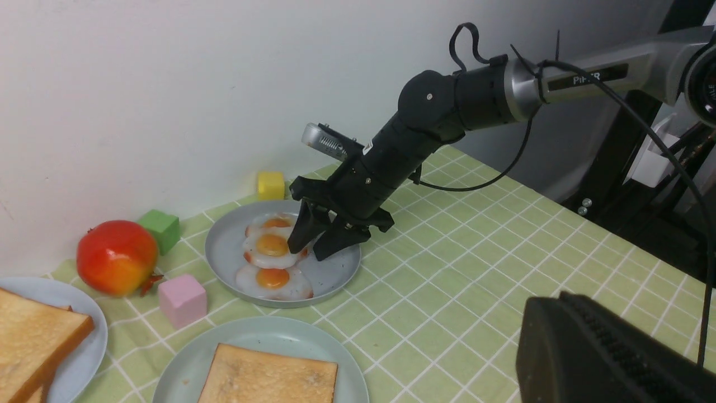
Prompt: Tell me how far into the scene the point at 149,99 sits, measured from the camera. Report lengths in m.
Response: 0.533 meters

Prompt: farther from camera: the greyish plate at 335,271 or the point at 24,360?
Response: the greyish plate at 335,271

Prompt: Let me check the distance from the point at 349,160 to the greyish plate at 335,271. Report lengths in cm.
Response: 14.4 centimeters

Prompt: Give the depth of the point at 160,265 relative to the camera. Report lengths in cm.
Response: 57.7 centimeters

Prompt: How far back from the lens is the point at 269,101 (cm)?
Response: 66.0 centimeters

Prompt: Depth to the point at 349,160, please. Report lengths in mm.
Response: 554 millimeters

